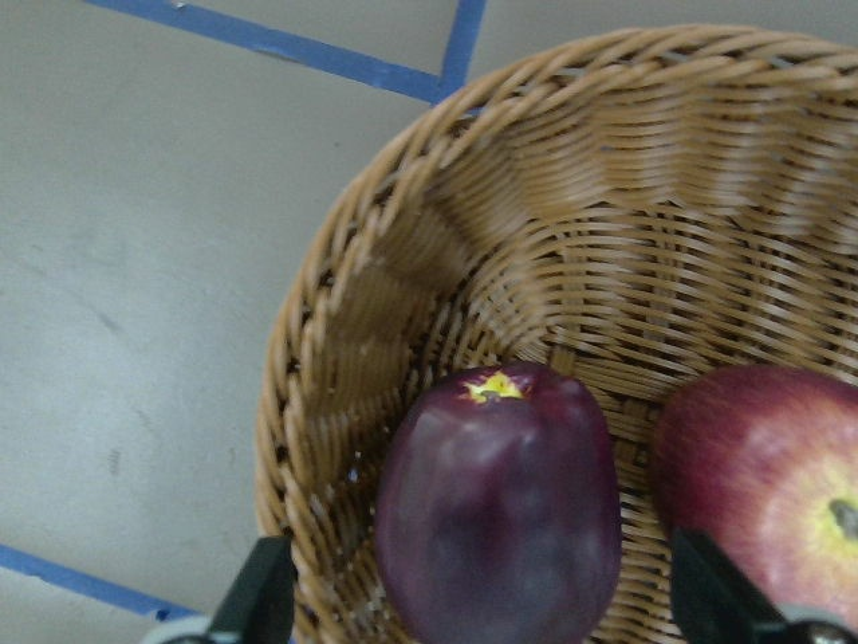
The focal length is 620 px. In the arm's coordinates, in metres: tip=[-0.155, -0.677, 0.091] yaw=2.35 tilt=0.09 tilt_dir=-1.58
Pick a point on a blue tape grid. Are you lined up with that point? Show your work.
Blue tape grid: pixel (382, 74)
Where the gripper would land: (477, 531)
Error right in the picture ≈ -0.033 m
Error up in the picture ≈ 0.148 m
Picture right, in the arm's axes = (cos(yaw), sin(yaw)) = (cos(2.35), sin(2.35)) = (-0.703, 0.711)
Picture up, in the arm's axes = (-sin(yaw), cos(yaw)) = (-0.711, -0.703)
Move = error right × picture right + error up × picture up = -0.033 × (-0.703, 0.711) + 0.148 × (-0.711, -0.703) = (-0.082, -0.128) m
New position = tip + move = (-0.155, -0.677) + (-0.082, -0.128) = (-0.237, -0.805) m
Distance to move = √((-0.082)² + (-0.128)²) = 0.152 m
Lined up (within 0.02 m)? 0.152 ≥ 0.02, so no
